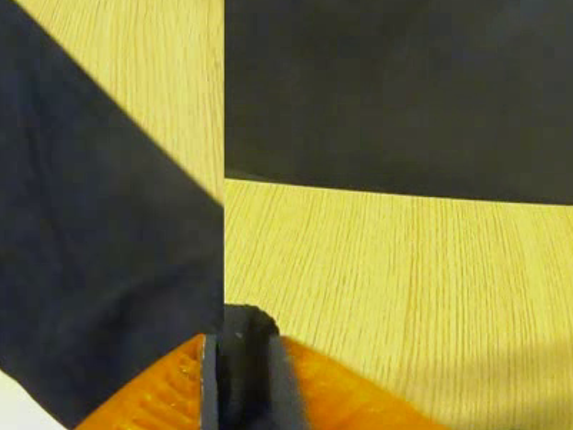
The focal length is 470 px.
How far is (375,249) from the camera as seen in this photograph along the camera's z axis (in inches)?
10.77

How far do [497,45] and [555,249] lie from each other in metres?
0.160

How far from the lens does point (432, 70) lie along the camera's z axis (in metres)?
0.312

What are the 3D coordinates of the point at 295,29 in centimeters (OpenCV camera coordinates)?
(1.0, -15.1, 31.6)

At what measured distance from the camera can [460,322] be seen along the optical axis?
0.747 feet

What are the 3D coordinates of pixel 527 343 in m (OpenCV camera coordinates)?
(0.127, 0.076, 0.213)

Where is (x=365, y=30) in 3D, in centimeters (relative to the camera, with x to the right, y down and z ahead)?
(6.0, -14.6, 30.7)

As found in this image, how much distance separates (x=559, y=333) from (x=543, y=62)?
206 mm

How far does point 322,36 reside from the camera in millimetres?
315

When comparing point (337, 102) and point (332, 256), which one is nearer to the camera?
point (332, 256)

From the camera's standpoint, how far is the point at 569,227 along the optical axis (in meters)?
0.275

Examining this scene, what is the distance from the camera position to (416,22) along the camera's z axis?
29.4 centimetres

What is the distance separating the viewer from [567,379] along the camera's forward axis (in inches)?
7.67

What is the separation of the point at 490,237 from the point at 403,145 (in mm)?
112

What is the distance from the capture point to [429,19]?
290 mm

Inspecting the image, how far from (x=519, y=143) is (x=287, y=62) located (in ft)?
0.621

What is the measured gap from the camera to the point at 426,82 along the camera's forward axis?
318mm

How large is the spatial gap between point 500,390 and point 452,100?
0.745 feet

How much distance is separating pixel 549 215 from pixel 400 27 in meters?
0.178
